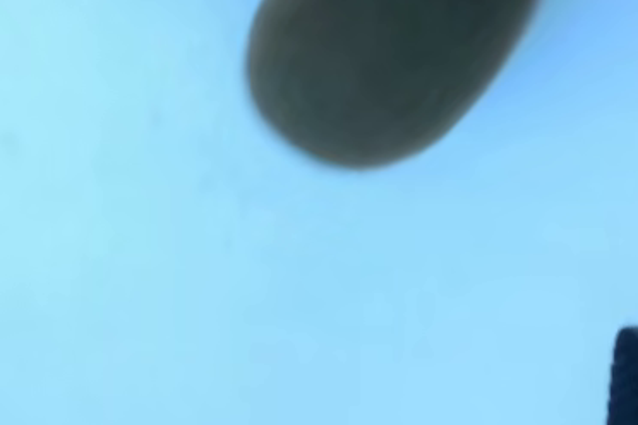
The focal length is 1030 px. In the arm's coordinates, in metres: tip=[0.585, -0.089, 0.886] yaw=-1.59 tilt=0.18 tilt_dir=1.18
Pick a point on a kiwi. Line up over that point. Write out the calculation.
Kiwi: at (398, 11)
Going straight down, the gripper lands at: (353, 98)
Error right in the picture ≈ 0.010 m
Error up in the picture ≈ 0.019 m
Picture right, in the arm's axes = (cos(yaw), sin(yaw)) = (cos(-1.59), sin(-1.59)) = (-0.019, -1.000)
Picture up, in the arm's axes = (-sin(yaw), cos(yaw)) = (1.000, -0.019)
Move = error right × picture right + error up × picture up = 0.010 × (-0.019, -1.000) + 0.019 × (1.000, -0.019) = (0.019, -0.010) m
New position = tip + move = (0.585, -0.089) + (0.019, -0.010) = (0.604, -0.099) m
Length of the move = √(0.019² + (-0.010)²) = 0.021 m
Lined up before the move (within 0.02 m)? 0.021 ≥ 0.02, so no
